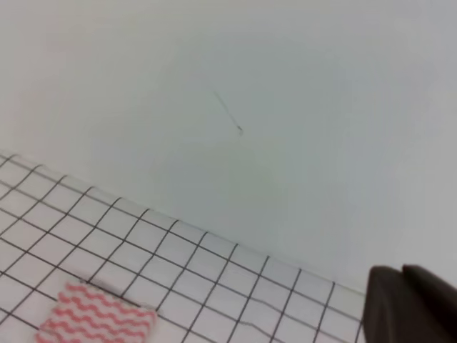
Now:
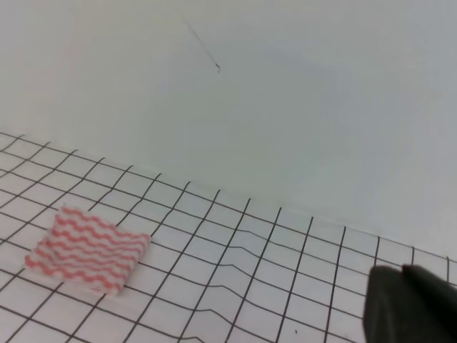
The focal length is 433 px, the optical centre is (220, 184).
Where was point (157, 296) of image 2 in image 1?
out of view
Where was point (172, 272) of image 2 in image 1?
out of view
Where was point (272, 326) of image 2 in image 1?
out of view
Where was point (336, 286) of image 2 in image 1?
out of view
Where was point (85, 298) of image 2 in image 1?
out of view
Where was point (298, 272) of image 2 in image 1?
out of view
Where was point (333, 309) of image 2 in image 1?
out of view
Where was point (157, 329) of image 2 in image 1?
out of view
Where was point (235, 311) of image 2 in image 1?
out of view
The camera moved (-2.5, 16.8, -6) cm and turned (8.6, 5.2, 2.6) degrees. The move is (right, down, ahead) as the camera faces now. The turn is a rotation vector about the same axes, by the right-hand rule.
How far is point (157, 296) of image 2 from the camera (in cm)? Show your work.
In image 1: out of view, so can't triangulate
Estimated depth ≈ 47.7 cm
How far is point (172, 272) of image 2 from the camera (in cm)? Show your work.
In image 1: out of view, so can't triangulate
Estimated depth ≈ 51.0 cm
